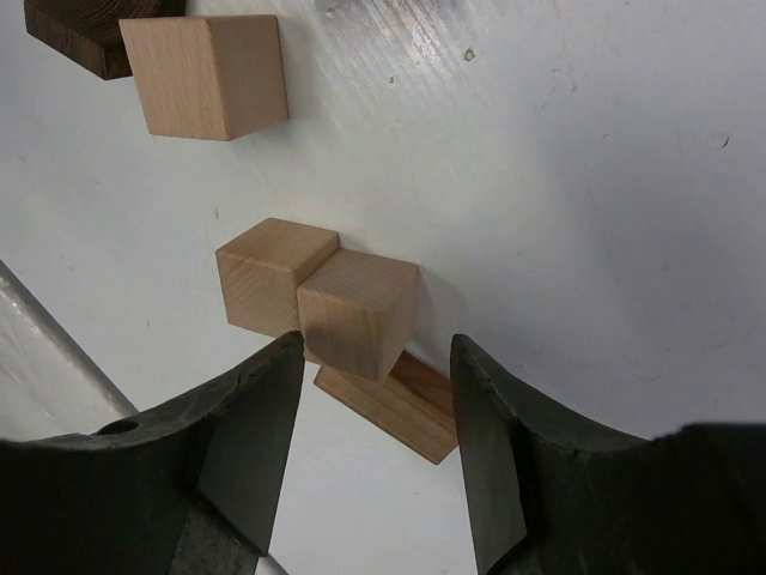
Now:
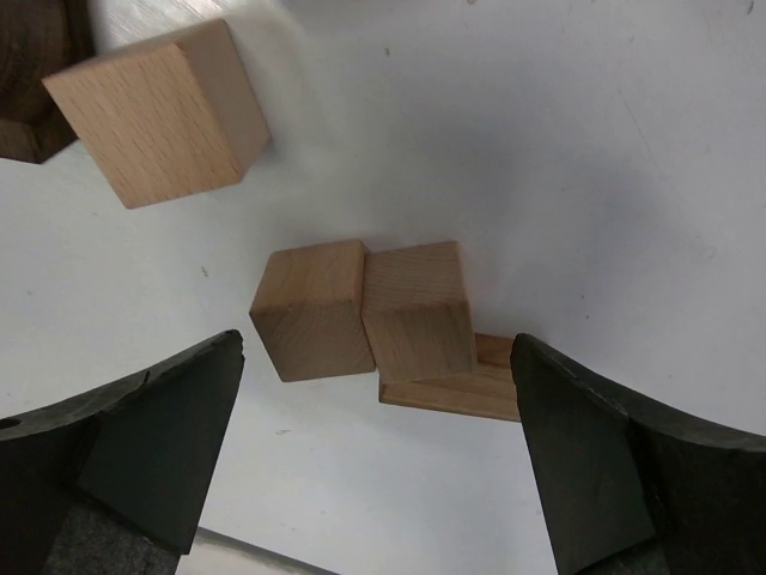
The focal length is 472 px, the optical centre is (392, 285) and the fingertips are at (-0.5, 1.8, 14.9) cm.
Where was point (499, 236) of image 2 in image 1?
[454, 275]
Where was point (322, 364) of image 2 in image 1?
[259, 320]
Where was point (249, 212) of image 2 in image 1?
[262, 178]
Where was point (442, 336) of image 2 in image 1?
[355, 335]
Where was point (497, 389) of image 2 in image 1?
[412, 416]
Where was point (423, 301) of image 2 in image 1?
[348, 298]
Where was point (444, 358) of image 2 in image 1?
[355, 358]
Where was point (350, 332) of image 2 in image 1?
[285, 300]
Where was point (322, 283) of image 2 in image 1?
[281, 251]
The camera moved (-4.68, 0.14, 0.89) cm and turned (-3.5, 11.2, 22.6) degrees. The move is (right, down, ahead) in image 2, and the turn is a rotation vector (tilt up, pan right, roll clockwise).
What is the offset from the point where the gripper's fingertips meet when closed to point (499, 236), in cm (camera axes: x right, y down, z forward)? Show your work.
Match in image 1: (454, 275)
Lens distortion: small
With the camera's turn undone = (454, 275) rotated by (3.5, -11.2, -22.6) degrees = (350, 242)
Disparity in x = 350 − 499 = -149 px
Pixels from centre = 350 − 392 = -42 px
Depth = (focal length × move right − pixels from centre × move ahead) ÷ disparity = (472 × (-4.68) − (-42) × 0.89) ÷ (-149) = (-2208.96 − (-37.38)) ÷ (-149) = -2171.58 ÷ (-149) = 14.6 cm
Right of the camera = (x − centre x) × depth ÷ focal length = (499 − 392) × 14.6 ÷ 472 = 3.3 cm
Down from the camera = (y − centre y) × depth ÷ focal length = (236 − 285) × 14.6 ÷ 472 = -1.5 cm
Offset = (right, down, depth) − fingertips = (3.3, -1.5, 14.6) − (-0.5, 1.8, 14.9) = (3.8, -3.3, -0.3) cm
Between the fingers? no
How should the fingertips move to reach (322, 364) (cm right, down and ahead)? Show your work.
Match in image 1: (259, 320)
Lens distortion: small
With the camera's turn undone = (259, 320) rotated by (3.5, -11.2, -22.6) degrees = (176, 364)
Disparity in x = 176 − 322 = -146 px
Pixels from centre = 176 − 392 = -216 px
Depth = (focal length × move right − pixels from centre × move ahead) ÷ disparity = (472 × (-4.68) − (-216) × 0.89) ÷ (-146) = (-2208.96 − (-192.24)) ÷ (-146) = -2016.72 ÷ (-146) = 13.8 cm
Right of the camera = (x − centre x) × depth ÷ focal length = (322 − 392) × 13.8 ÷ 472 = -2.0 cm
Down from the camera = (y − centre y) × depth ÷ focal length = (364 − 285) × 13.8 ÷ 472 = 2.3 cm
Offset = (right, down, depth) − fingertips = (-2.0, 2.3, 13.8) − (-0.5, 1.8, 14.9) = (-1.5, 0.5, -1.1) cm
Between the fingers? yes
